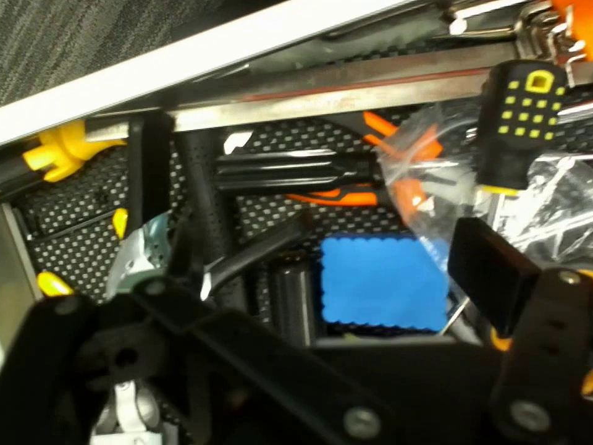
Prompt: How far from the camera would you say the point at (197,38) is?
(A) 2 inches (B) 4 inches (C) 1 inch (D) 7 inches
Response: D

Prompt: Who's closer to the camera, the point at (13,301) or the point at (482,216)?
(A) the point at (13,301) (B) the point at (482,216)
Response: B

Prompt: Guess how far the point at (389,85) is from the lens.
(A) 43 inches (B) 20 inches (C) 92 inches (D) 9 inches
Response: D

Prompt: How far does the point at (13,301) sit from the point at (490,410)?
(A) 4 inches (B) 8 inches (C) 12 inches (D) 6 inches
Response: C

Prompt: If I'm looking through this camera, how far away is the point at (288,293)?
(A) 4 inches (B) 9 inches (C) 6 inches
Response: B

